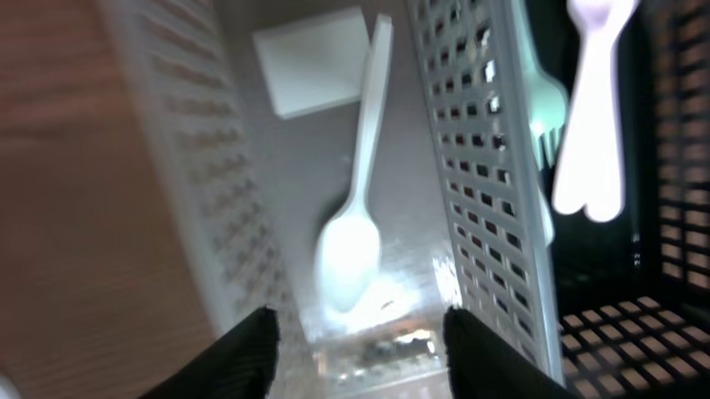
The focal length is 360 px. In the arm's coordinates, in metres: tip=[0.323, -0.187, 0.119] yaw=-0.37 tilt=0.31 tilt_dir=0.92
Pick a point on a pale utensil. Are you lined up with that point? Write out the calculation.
Pale utensil: at (348, 242)
Spot straight below the gripper: (338, 222)
Offset right in the image ≈ 0.006 m
Offset up in the image ≈ -0.013 m
Image right, in the arm's axes = (cos(yaw), sin(yaw)) = (cos(-0.37), sin(-0.37)) = (0.932, -0.362)
Image up, in the arm's axes = (-sin(yaw), cos(yaw)) = (0.362, 0.932)
Move = offset right × image right + offset up × image up = 0.006 × (0.932, -0.362) + (-0.013) × (0.362, 0.932) = (0.001, -0.014) m
Goal = tip + move = (0.323, -0.187) + (0.001, -0.014) = (0.324, -0.201) m
Length of the move = √(0.001² + (-0.014)²) = 0.014 m
Lined up (within 0.02 m)? 0.014 < 0.02, so yes
